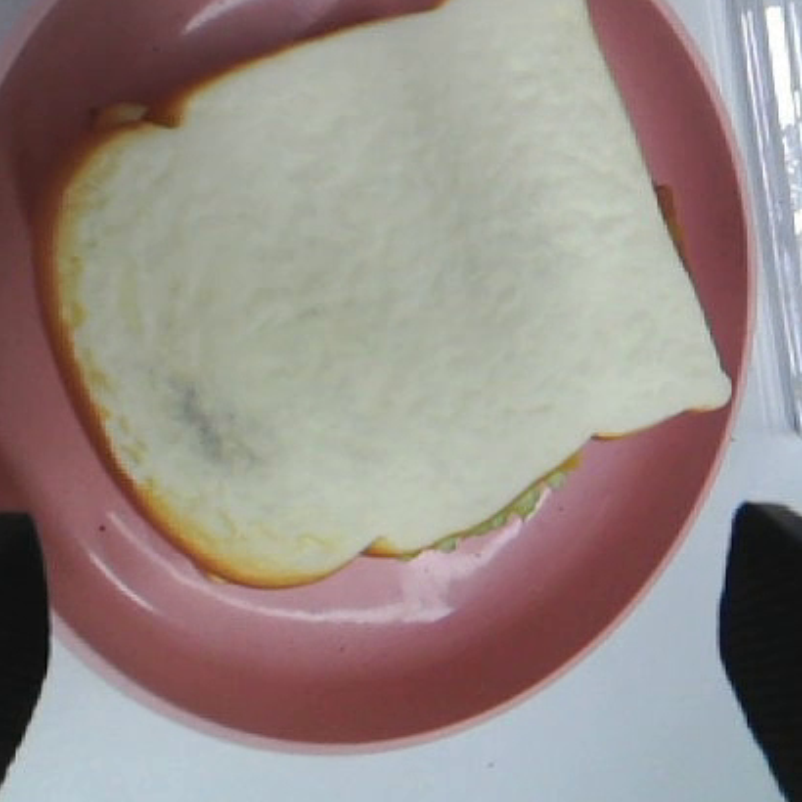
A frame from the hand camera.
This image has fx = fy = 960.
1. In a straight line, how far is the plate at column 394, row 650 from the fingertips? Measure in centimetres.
14.3
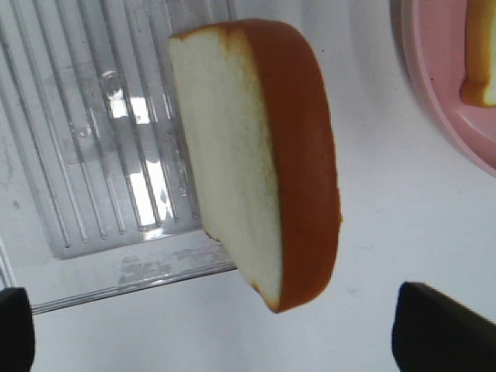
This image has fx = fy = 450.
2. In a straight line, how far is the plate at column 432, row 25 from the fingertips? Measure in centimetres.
20.9
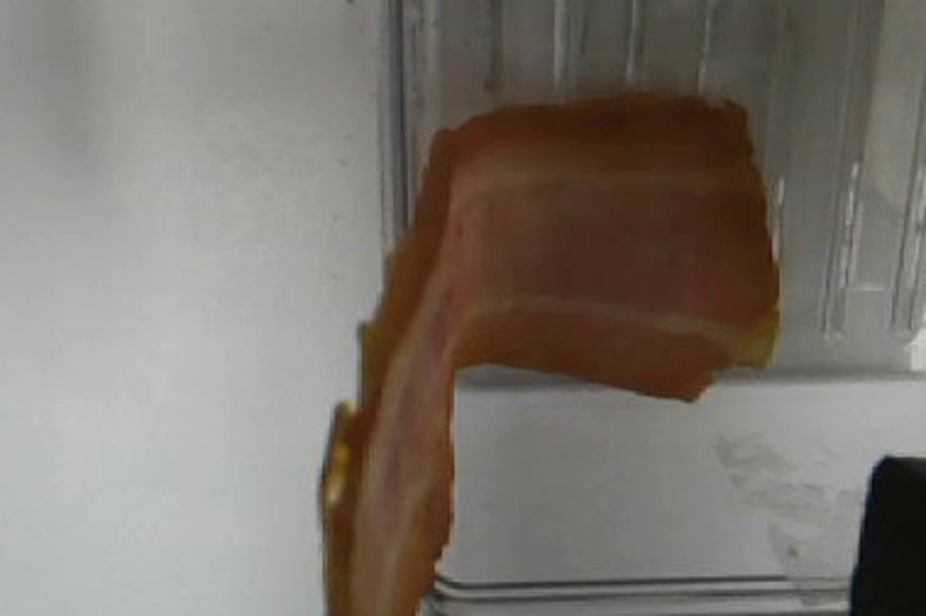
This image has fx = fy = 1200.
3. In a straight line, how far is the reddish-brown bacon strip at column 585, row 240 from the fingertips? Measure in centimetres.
7.8
